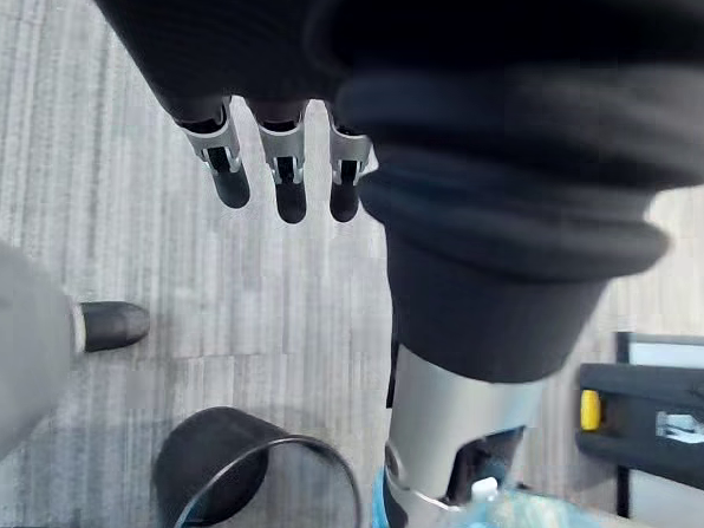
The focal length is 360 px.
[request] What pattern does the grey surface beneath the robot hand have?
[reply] Streaky, wood-grain-like lines
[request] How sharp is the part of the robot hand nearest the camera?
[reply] Blurry and out of focus
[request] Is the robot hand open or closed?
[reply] The hand is open, with its fingers spread apart.
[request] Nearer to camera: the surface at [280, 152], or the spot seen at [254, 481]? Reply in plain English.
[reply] The surface at [280, 152] is nearer the lens.
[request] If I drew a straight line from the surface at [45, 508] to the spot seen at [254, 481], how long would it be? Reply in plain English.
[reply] Estimated: 10.4 inches.
